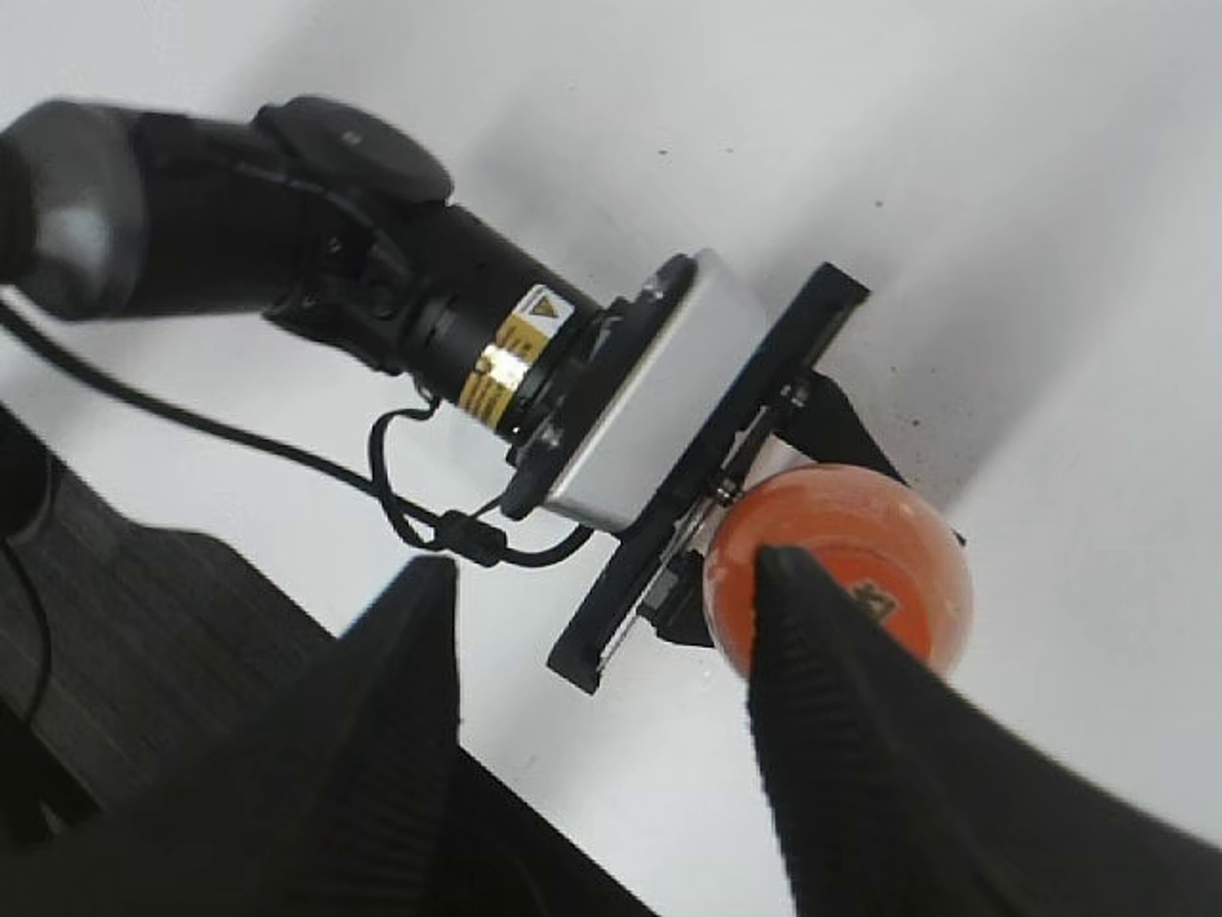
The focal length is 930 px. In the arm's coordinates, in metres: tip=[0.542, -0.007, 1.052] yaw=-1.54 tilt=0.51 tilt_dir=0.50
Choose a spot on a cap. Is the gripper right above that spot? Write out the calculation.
Cap: pixel (860, 554)
Where the gripper would land: (696, 549)
Offset right in the picture: about 0.033 m
Offset up in the picture: about 0.004 m
Picture right, in the arm's axes = (cos(yaw), sin(yaw)) = (cos(-1.54), sin(-1.54)) = (0.031, -1.000)
Picture up, in the arm's axes = (-sin(yaw), cos(yaw)) = (1.000, 0.031)
Move = offset right * picture right + offset up * picture up = 0.033 * (0.031, -1.000) + 0.004 * (1.000, 0.031) = (0.005, -0.033) m
New position = tip + move = (0.542, -0.007) + (0.005, -0.033) = (0.547, -0.040) m
Length of the move = sqrt(0.005^2 + (-0.033)^2) = 0.033 m
Lined up (within 0.02 m)? 0.033 >= 0.02, so no
